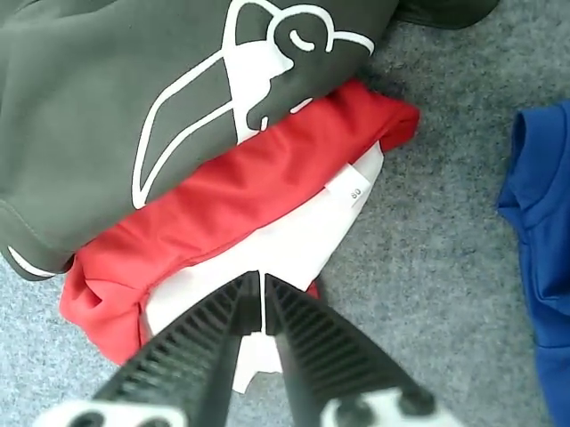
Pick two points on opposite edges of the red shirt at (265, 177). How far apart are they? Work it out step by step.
Real size ≈ 19.5 cm
Edges: (77, 324), (374, 92)
Size in pixels = √((374 − 77)² + (324 − 92)²) = 377 px
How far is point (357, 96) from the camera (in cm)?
18.2
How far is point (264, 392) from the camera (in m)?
0.253
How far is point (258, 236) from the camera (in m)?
0.194
